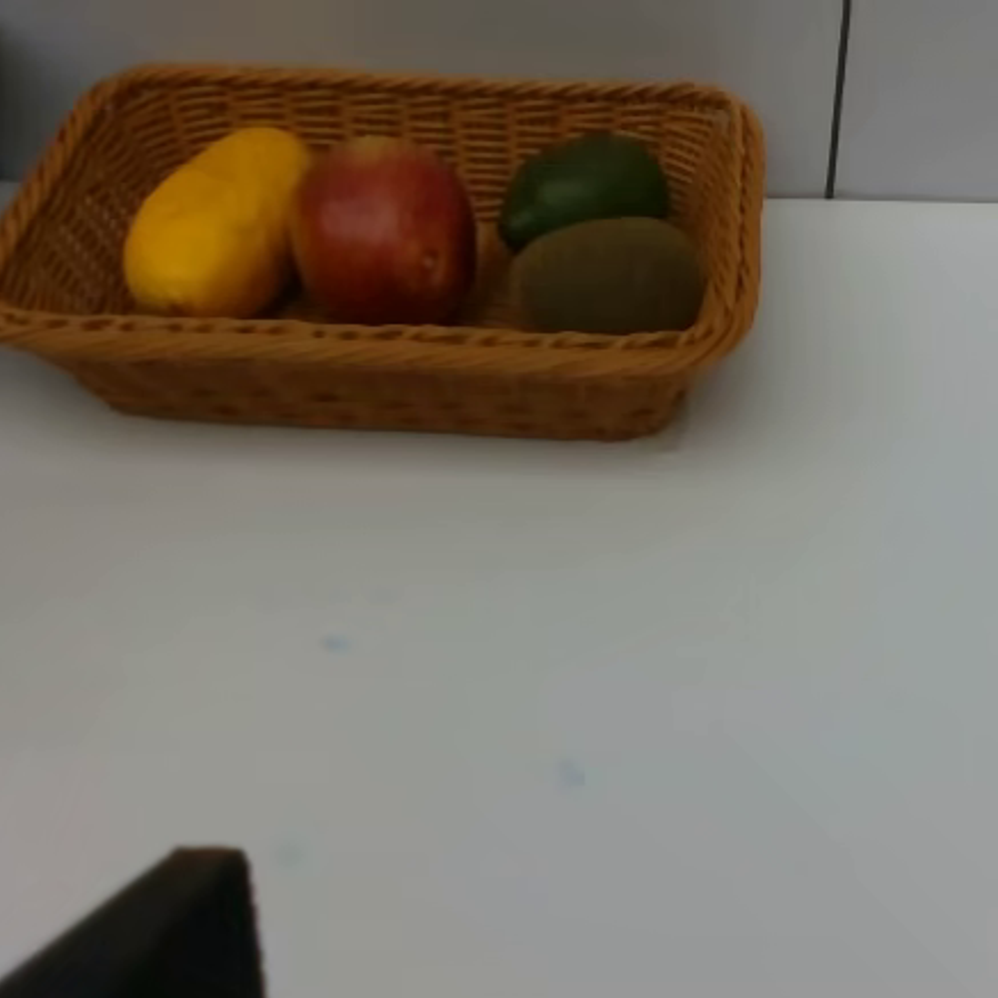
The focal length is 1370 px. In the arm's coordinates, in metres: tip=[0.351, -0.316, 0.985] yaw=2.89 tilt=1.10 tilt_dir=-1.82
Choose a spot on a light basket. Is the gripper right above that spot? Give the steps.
Light basket: pixel (375, 377)
Where the gripper would land: below the image
Gap right in the image ≈ -0.123 m
Gap up in the image ≈ 0.333 m
Image right, in the arm's axes = (cos(yaw), sin(yaw)) = (cos(2.89), sin(2.89)) = (-0.969, 0.249)
Image up, in the arm's axes = (-sin(yaw), cos(yaw)) = (-0.249, -0.969)
Move = gap right * image right + gap up * image up = -0.123 * (-0.969, 0.249) + 0.333 * (-0.249, -0.969) = (0.036, -0.353) m
New position = tip + move = (0.351, -0.316) + (0.036, -0.353) = (0.387, -0.669) m
Length of the move = sqrt(0.036^2 + (-0.353)^2) = 0.355 m
Lined up (within 0.02 m)? 0.355 >= 0.02, so no
